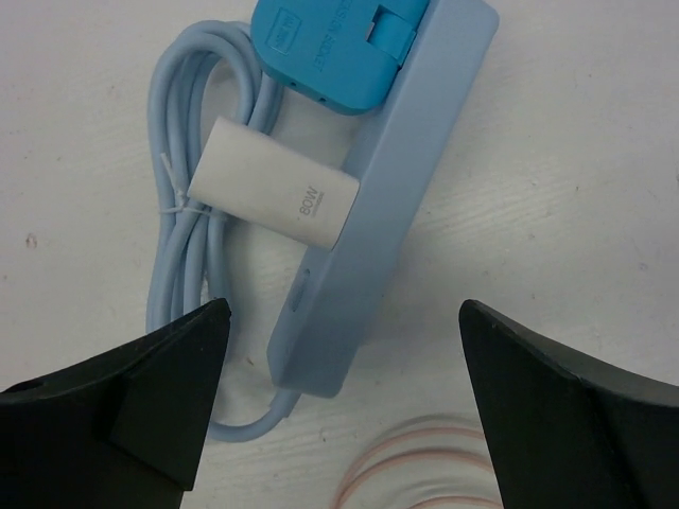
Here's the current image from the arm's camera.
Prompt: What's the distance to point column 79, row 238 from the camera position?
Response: Approximately 22.2 cm.

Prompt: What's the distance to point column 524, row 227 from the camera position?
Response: Approximately 19.2 cm.

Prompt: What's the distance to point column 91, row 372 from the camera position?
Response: Approximately 8.3 cm.

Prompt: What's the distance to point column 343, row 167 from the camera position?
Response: Approximately 19.6 cm.

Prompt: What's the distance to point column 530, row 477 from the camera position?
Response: Approximately 9.2 cm.

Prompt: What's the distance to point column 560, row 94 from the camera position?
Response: Approximately 19.0 cm.

